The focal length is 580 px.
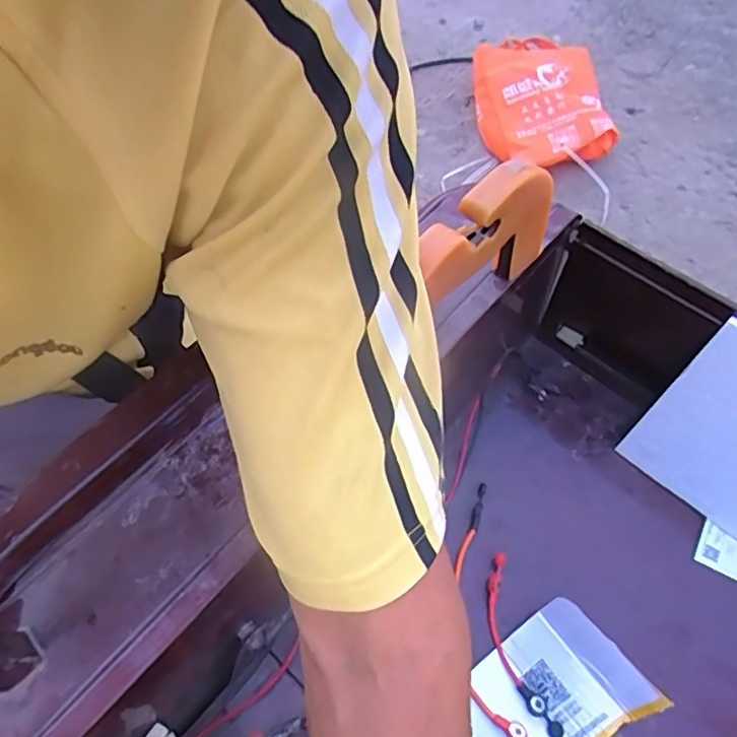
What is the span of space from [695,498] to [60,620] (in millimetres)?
546

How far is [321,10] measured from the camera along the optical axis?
161 mm

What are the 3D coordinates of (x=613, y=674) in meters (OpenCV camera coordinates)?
(0.197, 0.246, 0.466)

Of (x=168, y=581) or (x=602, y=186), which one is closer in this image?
(x=168, y=581)

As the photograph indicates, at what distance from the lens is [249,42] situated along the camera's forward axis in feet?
0.526

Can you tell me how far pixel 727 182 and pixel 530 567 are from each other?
3.419ft

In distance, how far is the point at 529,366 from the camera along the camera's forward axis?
63.4 centimetres

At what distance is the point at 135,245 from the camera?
19.8 cm

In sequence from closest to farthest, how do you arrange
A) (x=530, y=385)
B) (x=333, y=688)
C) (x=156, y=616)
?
(x=333, y=688) → (x=156, y=616) → (x=530, y=385)

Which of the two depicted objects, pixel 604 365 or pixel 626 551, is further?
pixel 604 365

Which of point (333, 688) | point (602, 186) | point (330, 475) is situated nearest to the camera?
point (330, 475)

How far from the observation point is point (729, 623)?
52.2 cm

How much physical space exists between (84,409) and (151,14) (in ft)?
1.051

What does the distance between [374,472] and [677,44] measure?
132.4 centimetres

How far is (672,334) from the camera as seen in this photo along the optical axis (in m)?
0.528

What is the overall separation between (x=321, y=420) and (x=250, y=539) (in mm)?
212

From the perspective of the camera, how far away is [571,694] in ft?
1.610

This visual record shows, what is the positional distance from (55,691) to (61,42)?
35.7 cm

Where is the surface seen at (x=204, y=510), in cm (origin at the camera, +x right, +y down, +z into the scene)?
(-11.3, 9.8, 39.9)

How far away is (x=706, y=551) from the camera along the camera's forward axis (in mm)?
551

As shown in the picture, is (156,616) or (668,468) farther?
(668,468)

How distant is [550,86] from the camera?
1193 mm

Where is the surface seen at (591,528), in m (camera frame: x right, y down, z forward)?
(0.217, 0.156, 0.564)
